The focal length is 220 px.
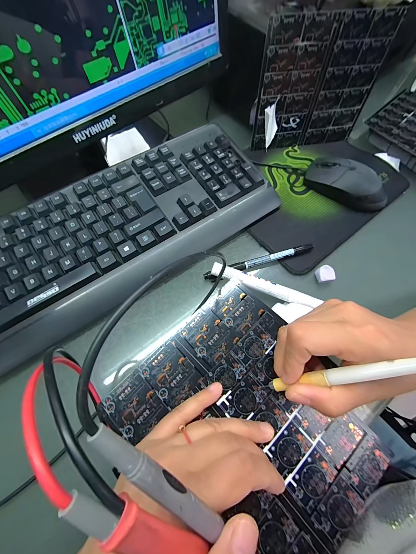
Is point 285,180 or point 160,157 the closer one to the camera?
point 160,157

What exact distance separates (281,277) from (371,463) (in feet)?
0.59

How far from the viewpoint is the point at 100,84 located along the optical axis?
24.2 centimetres

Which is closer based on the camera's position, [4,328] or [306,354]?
[306,354]

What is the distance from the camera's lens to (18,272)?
232 millimetres

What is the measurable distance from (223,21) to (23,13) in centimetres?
22.7

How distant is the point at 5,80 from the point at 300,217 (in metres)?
0.34

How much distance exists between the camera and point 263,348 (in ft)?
0.66

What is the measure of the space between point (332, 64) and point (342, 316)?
0.33m

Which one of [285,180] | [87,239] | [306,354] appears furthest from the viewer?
[285,180]

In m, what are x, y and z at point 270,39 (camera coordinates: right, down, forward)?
(0.072, -0.271, 0.252)

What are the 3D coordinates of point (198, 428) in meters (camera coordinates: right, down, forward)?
(-0.007, 0.108, 0.158)

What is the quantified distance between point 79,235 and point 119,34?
0.696 ft

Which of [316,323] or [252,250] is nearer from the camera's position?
[316,323]

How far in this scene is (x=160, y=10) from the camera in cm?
23.6

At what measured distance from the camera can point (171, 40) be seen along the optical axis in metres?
0.26

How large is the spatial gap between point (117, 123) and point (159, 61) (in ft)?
0.28

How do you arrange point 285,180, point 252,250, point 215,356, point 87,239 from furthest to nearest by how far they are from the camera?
point 285,180
point 252,250
point 87,239
point 215,356

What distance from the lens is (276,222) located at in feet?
1.00

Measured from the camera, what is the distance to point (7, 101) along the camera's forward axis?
0.21m

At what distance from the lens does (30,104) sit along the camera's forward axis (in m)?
0.22

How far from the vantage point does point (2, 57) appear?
188 millimetres

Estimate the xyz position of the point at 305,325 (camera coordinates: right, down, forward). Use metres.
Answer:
(0.067, 0.033, 0.151)
